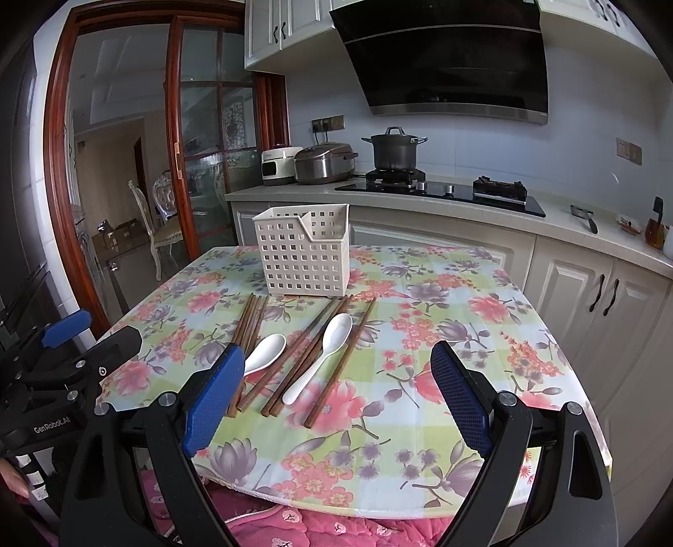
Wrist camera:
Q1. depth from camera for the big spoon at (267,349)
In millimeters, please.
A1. 322mm

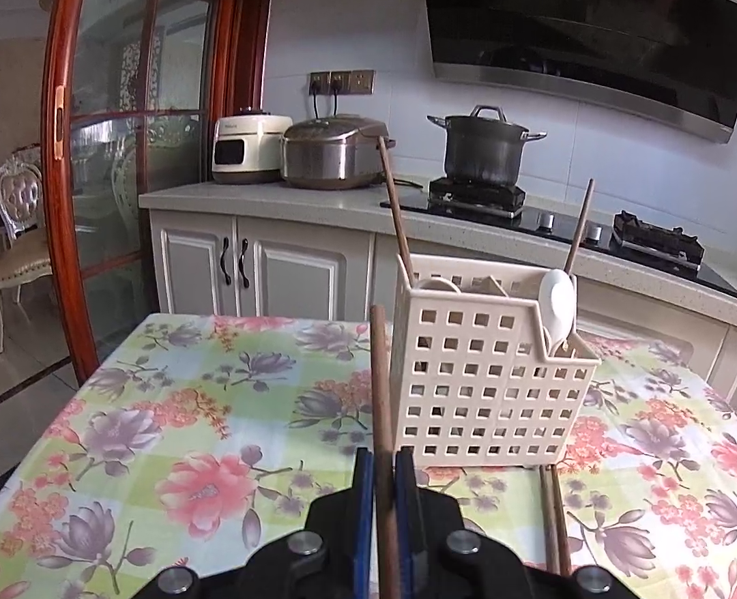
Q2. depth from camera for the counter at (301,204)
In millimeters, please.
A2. 912mm

